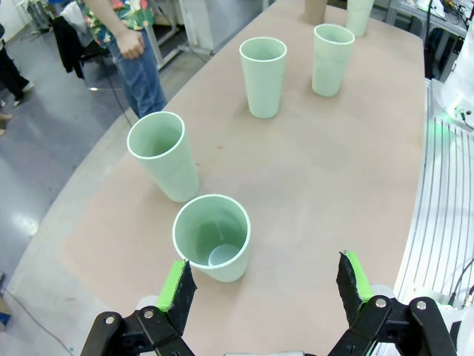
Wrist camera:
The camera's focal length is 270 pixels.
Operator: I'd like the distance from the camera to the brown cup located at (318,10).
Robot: The brown cup located at (318,10) appears at a camera distance of 74.5 centimeters.
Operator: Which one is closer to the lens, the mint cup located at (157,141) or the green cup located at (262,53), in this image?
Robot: Comparing how far the mint cup located at (157,141) and the green cup located at (262,53) are from the camera, the nearer is the mint cup.
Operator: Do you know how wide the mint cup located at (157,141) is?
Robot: A gripper closing on the mint cup located at (157,141) needs an opening of about 7.5 centimeters.
